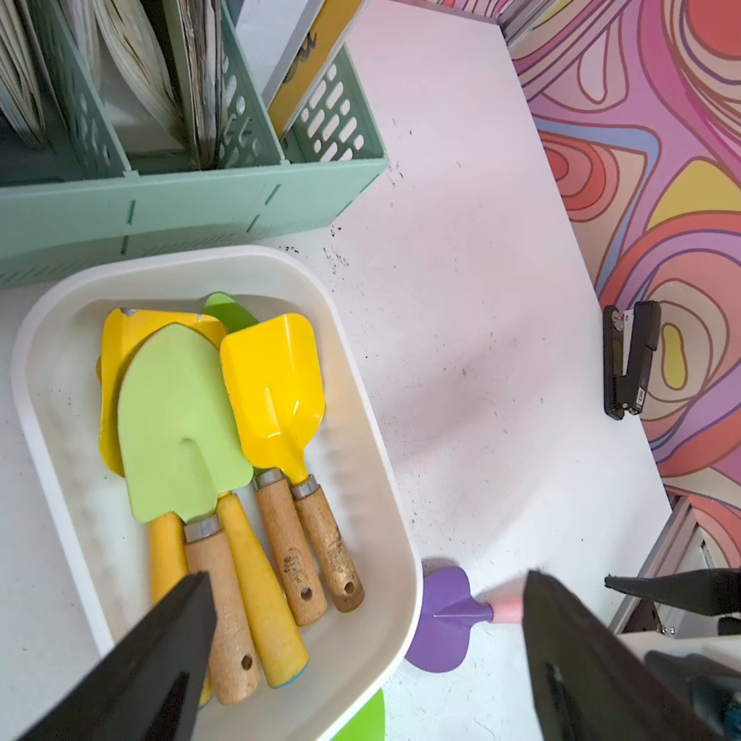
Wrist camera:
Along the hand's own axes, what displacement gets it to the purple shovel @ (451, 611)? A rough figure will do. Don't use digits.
right seven centimetres, down twenty-four centimetres, forward sixteen centimetres
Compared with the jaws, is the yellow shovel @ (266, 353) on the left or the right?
left
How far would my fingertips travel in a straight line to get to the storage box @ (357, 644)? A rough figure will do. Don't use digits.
twenty-one centimetres
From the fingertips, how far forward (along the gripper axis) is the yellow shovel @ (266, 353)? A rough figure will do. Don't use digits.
seventeen centimetres
